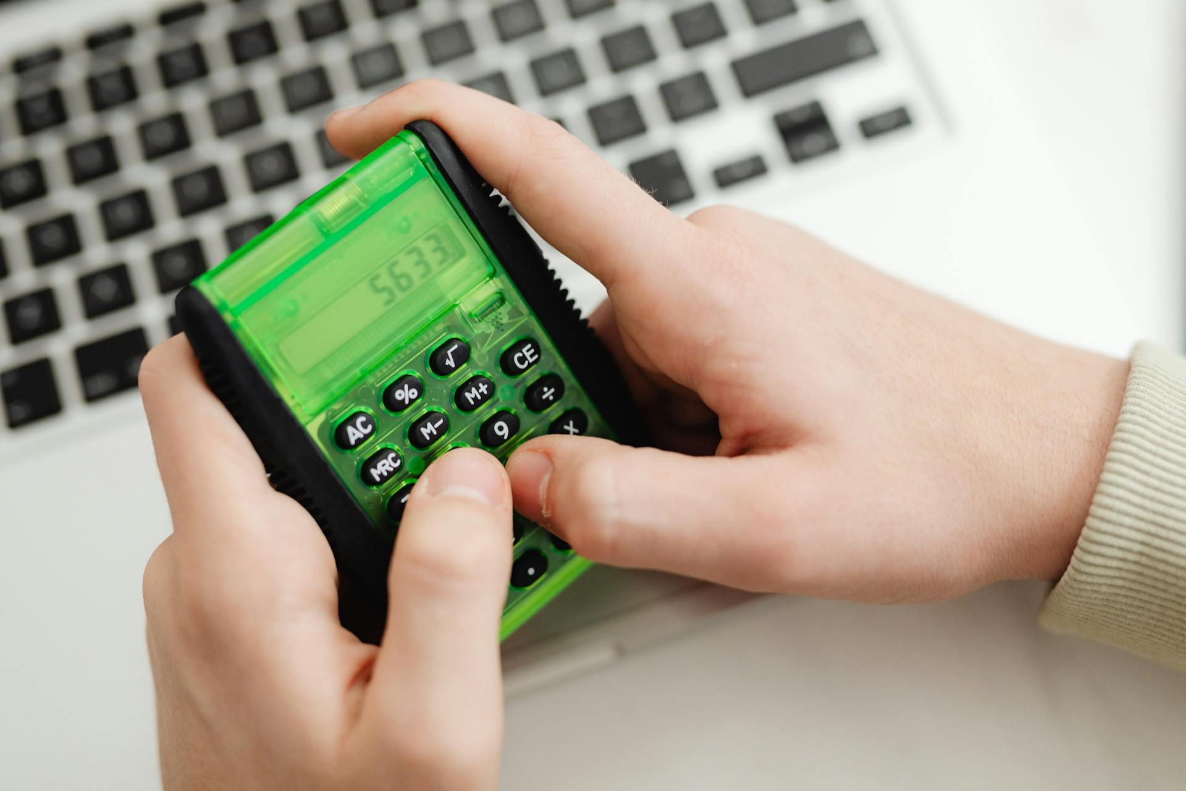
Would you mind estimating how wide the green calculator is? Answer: Roughly 2.8 inches.
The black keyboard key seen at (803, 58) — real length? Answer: Roughly 1.4 inches.
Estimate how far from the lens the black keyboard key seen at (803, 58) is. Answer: Roughly 12.6 inches.
